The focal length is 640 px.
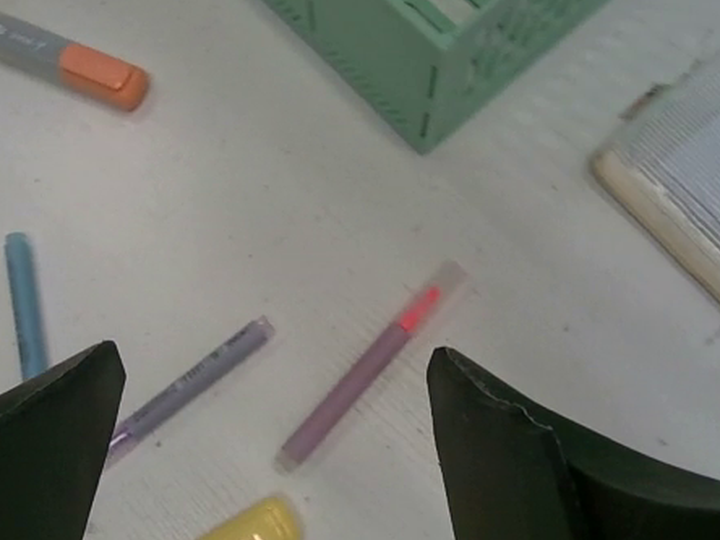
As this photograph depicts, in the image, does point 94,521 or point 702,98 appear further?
point 702,98

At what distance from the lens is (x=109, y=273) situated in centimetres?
30.6

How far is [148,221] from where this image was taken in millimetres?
314

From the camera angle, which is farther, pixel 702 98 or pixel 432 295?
pixel 702 98

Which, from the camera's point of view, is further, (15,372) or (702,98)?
(702,98)

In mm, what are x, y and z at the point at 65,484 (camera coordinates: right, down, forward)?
(-54, 39, 111)

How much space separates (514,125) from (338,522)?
0.208m

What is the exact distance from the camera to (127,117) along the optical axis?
0.330 m

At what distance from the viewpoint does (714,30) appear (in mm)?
340

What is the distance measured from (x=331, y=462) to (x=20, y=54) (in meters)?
0.269

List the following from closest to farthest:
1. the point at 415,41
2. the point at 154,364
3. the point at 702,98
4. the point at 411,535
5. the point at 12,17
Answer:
the point at 415,41, the point at 411,535, the point at 154,364, the point at 702,98, the point at 12,17

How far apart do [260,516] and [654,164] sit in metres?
0.242

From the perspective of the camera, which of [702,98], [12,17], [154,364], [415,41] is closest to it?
[415,41]

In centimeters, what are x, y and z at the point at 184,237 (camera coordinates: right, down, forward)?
(-8.8, -1.6, 31.1)

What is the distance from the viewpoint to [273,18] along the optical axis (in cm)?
34.5

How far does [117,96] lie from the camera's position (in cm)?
31.9

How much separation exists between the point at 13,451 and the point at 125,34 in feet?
1.011

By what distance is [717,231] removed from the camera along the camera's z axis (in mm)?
304

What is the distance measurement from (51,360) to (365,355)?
6.00 inches

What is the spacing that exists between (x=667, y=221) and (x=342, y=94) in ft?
0.549

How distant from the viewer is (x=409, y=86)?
279 millimetres

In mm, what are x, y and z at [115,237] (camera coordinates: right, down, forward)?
(-123, -16, 312)

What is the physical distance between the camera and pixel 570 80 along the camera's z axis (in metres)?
0.333
